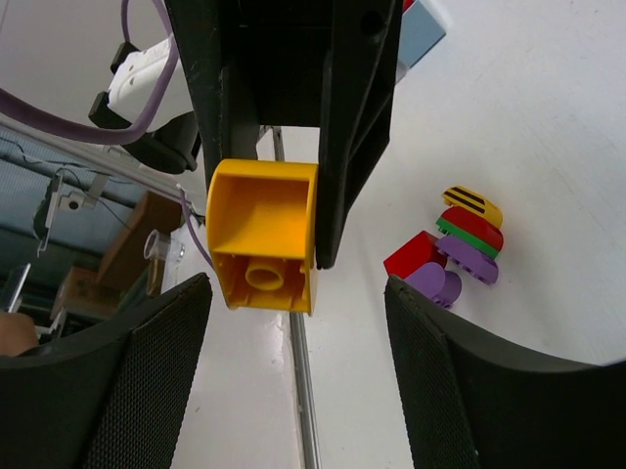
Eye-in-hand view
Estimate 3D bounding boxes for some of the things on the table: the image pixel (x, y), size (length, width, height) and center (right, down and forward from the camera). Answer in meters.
purple toy block: [481, 267]; [0.060, 0.023, 0.032]; [0.159, 0.025, 0.387] m
red toy block: [468, 221]; [0.062, 0.020, 0.032]; [0.169, -0.008, 0.394] m

